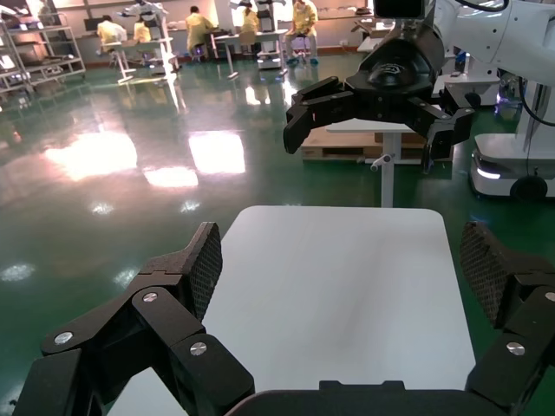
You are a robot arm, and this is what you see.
From where the picture was taken, point [391, 310] is about 0.643m away.
From where the picture was taken, point [434, 346] is about 0.576m away.
From where the picture was taken, point [46, 380] is about 0.086m away.
From where the picture was taken, point [384, 313] is about 0.640m away.
From where the picture was taken, point [382, 348] is about 0.582m away.
From where the picture was taken, point [401, 337] is about 0.597m away.
